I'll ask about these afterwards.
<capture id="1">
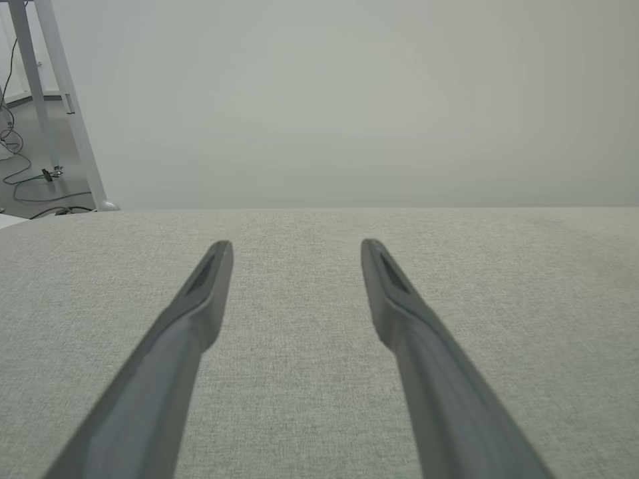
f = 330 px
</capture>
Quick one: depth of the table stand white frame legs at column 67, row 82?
49.8 cm.
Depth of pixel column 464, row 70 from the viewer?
Somewhere near 54.6 cm.
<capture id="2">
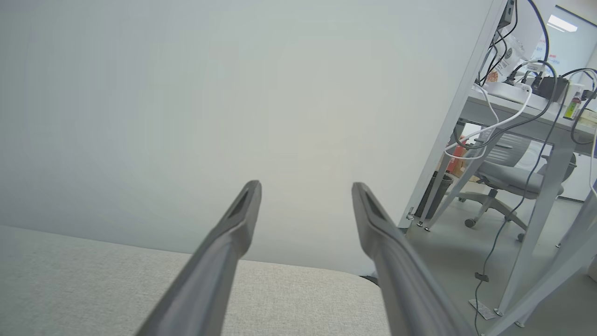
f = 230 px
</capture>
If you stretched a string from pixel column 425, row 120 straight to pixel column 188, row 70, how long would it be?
50.8 cm or so.
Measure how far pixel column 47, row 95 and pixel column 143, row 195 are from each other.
It comes to 29.2 cm.
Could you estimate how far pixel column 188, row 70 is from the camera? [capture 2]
45.8 cm or so.
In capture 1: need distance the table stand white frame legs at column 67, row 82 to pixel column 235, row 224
Best guess: 43.9 cm.
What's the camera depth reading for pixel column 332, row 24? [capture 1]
About 49.1 cm.
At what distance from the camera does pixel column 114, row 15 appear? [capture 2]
Maybe 42.0 cm.
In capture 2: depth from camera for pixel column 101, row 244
Looks like 38.2 cm.
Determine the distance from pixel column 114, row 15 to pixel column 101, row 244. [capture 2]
My estimate is 42.6 cm.
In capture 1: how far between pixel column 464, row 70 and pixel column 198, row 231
It comes to 49.7 cm.
